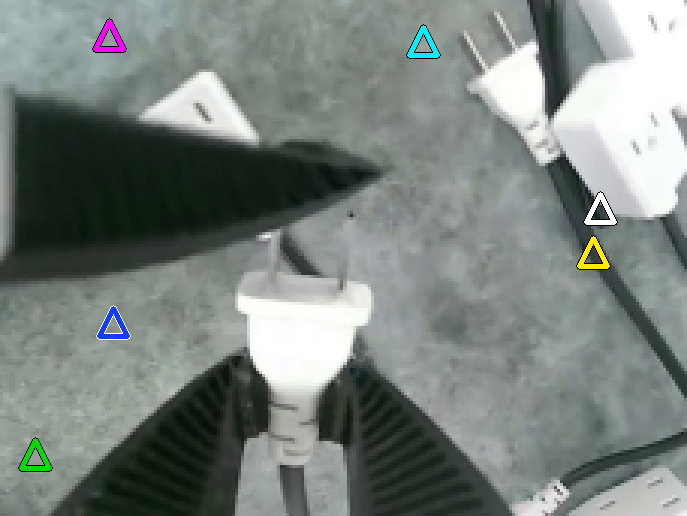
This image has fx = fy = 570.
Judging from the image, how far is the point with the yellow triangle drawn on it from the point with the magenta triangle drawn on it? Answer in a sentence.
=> A string stretched from the point with the yellow triangle drawn on it to the point with the magenta triangle drawn on it would measure 18.9 centimetres.
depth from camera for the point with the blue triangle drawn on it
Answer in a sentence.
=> The depth at the point with the blue triangle drawn on it is 21.3 centimetres.
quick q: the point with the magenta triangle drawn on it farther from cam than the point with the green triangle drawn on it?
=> no
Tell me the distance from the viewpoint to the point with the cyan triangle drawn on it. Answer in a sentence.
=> The image puts the point with the cyan triangle drawn on it at a depth of 20.2 centimetres.
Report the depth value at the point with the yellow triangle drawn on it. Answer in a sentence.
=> From where the picture was taken, the point with the yellow triangle drawn on it is about 22.2 centimetres away.
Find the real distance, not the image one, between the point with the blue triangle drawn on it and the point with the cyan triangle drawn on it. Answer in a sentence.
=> A straight line from the point with the blue triangle drawn on it to the point with the cyan triangle drawn on it would be 15.1 centimetres long.
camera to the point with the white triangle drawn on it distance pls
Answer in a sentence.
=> Looking through the camera, the point with the white triangle drawn on it is about 21.9 centimetres away.
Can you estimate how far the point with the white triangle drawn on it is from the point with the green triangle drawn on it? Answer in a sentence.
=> The actual distance between the point with the green triangle drawn on it and the point with the white triangle drawn on it is close to 23.7 centimetres.
